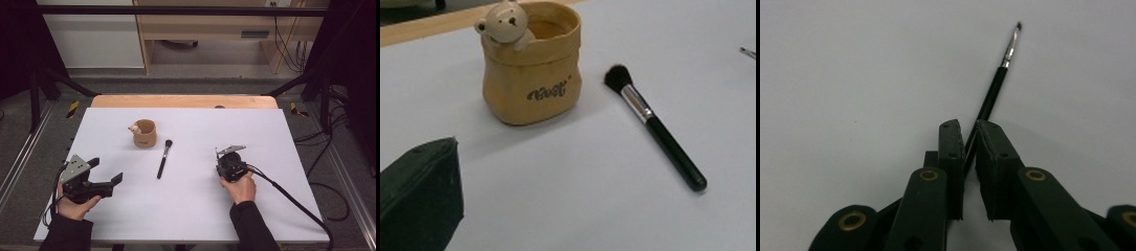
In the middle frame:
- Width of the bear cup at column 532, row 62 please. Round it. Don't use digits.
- Seven centimetres.
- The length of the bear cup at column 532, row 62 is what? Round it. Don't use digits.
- Ten centimetres.
